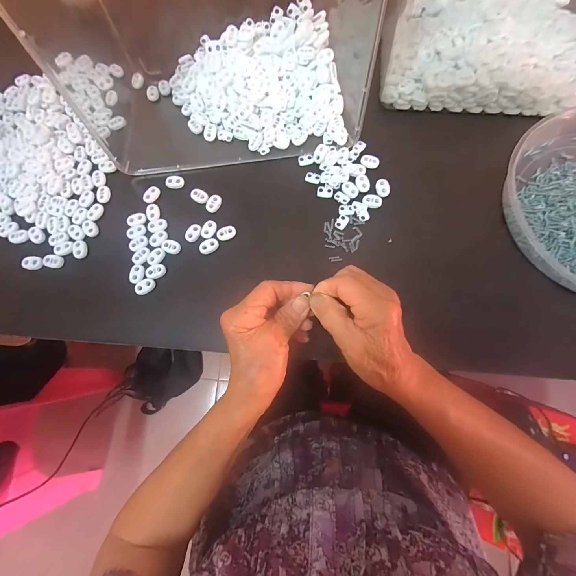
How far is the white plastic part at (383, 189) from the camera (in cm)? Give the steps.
Endpoints: (382, 178), (382, 197)
Real size ≈ 2.3 cm
Apparent size = 197 − 178 = 19 px
Focal length ≈ 290 px
Depth = focal length × real size / apparent size = 290 × 2.3 / 19 = 35.1 cm
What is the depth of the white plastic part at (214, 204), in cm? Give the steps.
Endpoints: (219, 195), (208, 212)
Real size ≈ 2.4 cm
Apparent size = √((219 − 208)² + (212 − 195)²) = 20 px
Depth = focal length × real size / apparent size = 290 × 2.4 / 20 = 34.8 cm
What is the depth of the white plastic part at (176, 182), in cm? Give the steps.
Endpoints: (165, 182), (184, 182)
Real size ≈ 2.4 cm
Apparent size = 184 − 165 = 19 px
Depth = focal length × real size / apparent size = 290 × 2.4 / 19 = 36.6 cm
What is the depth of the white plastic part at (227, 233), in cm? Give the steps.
Endpoints: (216, 233), (236, 233)
Real size ≈ 2.4 cm
Apparent size = 236 − 216 = 20 px
Depth = focal length × real size / apparent size = 290 × 2.4 / 20 = 34.8 cm
